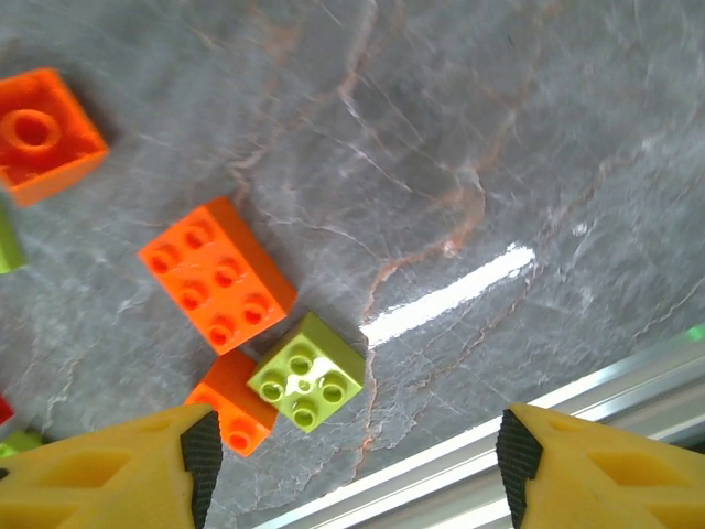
Prompt: Pulling a string tight with the green square brick at 312,371 as the anchor and the green lego at 11,250 as the far end, which way does it stretch in the image, right or left?
Response: Left

Prompt: If the photo were read like a map with north at the top, which of the green square brick at 312,371 or the larger orange brick at 209,261 would be further north?
Response: The larger orange brick

Prompt: A curtain drawn across the picture starting from the right side would cover which first, the green square brick at 312,371 or the green lego at 11,250?
Response: The green square brick

Prompt: Would shifting the gripper slightly leftward, as seen by the camera, bring it nearer to the larger orange brick at 209,261?
Response: Yes

